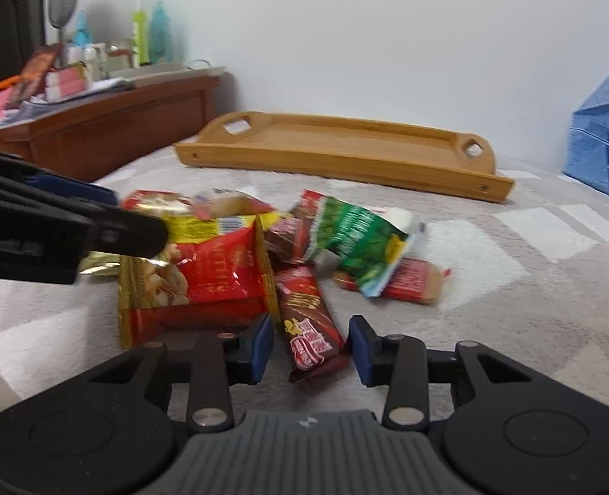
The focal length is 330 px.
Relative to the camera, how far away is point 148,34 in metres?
0.636

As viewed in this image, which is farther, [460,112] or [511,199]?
[460,112]

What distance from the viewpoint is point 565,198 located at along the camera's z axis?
1.120 ft

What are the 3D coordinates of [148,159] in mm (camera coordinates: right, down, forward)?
(-245, -136, 476)

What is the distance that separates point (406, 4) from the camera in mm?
536

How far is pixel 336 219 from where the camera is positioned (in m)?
0.195

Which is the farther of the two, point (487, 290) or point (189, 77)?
point (189, 77)

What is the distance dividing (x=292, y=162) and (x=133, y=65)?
62.1 cm

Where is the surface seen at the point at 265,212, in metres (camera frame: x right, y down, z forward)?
(-0.030, -0.027, 0.262)

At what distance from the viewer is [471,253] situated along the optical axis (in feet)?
0.735

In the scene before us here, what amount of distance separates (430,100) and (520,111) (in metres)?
0.201

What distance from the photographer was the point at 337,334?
14.6cm

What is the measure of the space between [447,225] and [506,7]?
0.583 m

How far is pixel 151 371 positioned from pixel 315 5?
2.518 feet

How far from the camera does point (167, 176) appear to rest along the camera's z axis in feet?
1.228

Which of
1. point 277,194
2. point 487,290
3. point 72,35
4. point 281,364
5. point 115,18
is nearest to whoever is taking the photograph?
point 281,364

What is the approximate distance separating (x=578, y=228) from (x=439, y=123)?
17.71 inches

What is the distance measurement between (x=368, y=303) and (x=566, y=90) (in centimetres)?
69.4

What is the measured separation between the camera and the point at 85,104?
1.289ft

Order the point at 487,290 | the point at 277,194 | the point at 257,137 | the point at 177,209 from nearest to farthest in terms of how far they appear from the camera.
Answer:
the point at 487,290
the point at 177,209
the point at 277,194
the point at 257,137

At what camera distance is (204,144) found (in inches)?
14.29

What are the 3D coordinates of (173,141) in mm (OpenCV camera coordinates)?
(-264, -211, 619)

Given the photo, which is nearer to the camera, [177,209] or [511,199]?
[177,209]
